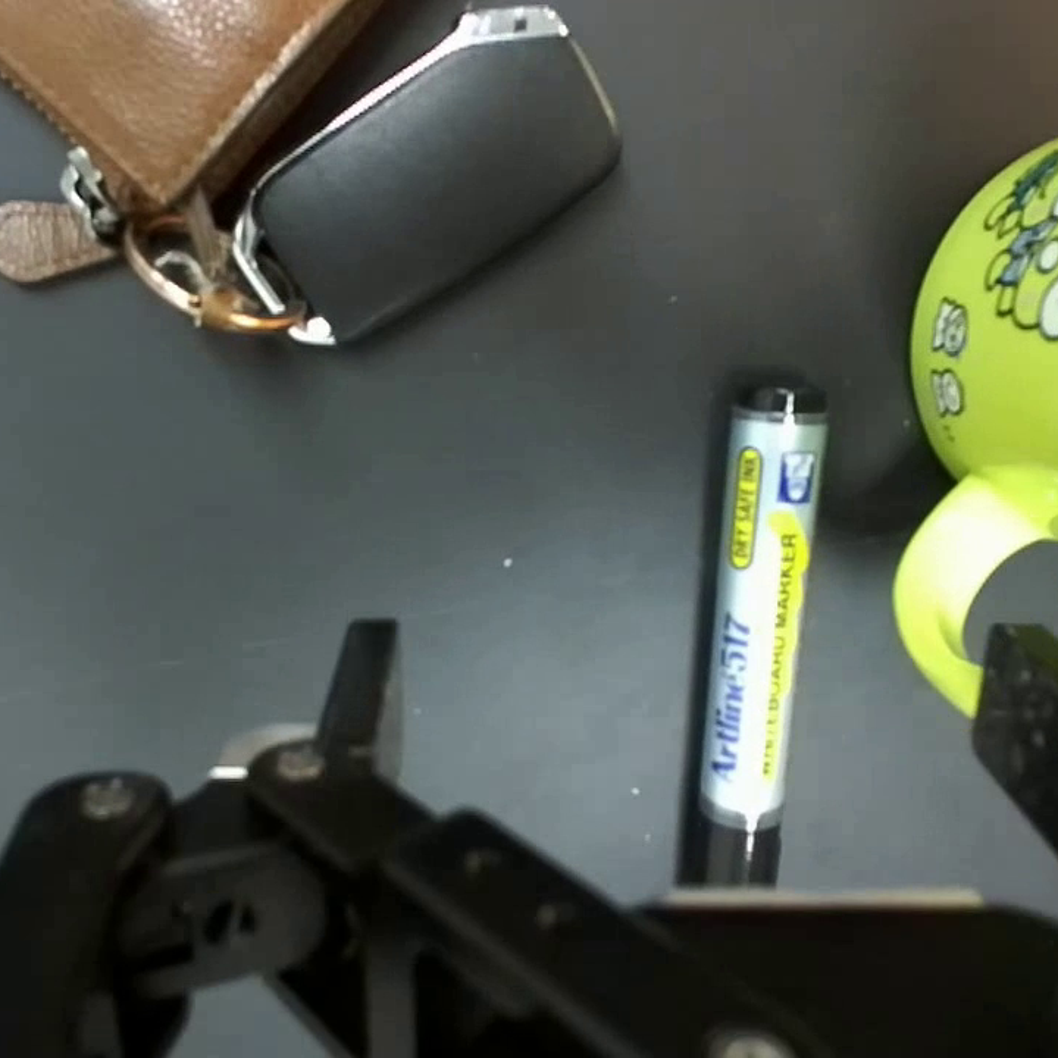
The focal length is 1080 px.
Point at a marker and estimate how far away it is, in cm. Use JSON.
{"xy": [779, 416], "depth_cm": 20.5}
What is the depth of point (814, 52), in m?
0.209
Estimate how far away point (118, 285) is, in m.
0.208
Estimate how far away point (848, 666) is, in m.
0.240
